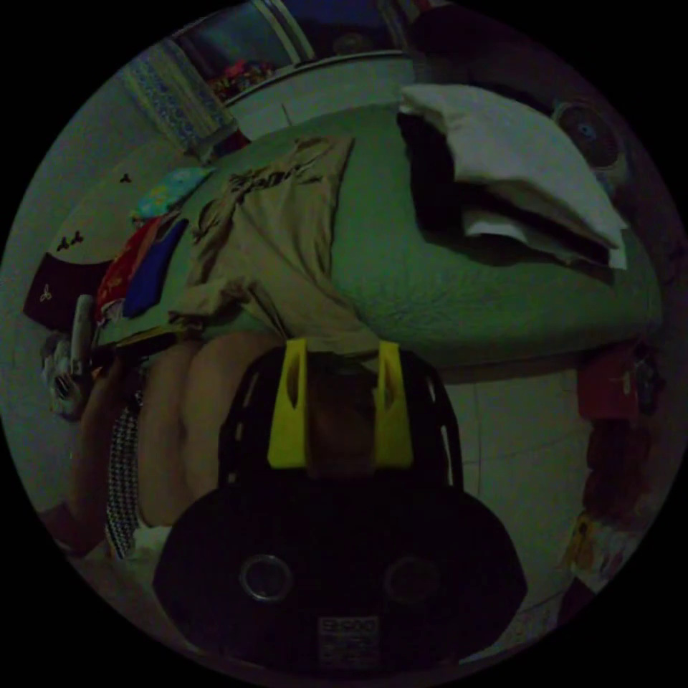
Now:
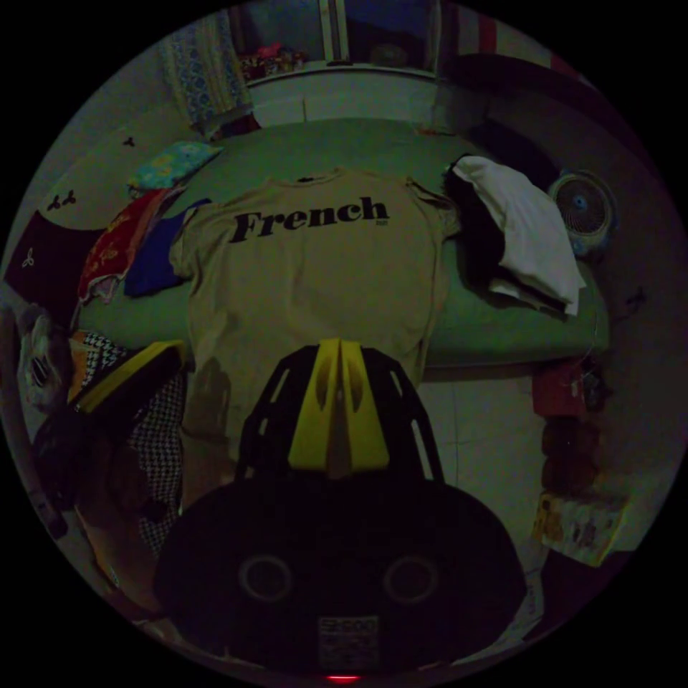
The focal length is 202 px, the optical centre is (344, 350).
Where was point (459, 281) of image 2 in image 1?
[417, 233]
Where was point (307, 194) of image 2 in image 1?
[263, 190]
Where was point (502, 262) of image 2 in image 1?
[458, 175]
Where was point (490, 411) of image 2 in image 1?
[523, 415]
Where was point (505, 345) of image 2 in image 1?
[515, 321]
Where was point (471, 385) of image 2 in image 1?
[497, 384]
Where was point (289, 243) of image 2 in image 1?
[234, 242]
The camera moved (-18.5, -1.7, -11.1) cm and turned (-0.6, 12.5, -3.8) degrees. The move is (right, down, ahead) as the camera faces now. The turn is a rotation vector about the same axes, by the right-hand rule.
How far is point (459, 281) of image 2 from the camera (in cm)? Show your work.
Match in image 1: (417, 233)
Lens distortion: too large to triangulate
Depth by eye ≈ 37.7 cm
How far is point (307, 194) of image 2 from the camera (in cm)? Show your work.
Match in image 1: (263, 190)
Lens distortion: too large to triangulate
Depth by eye ≈ 50.2 cm
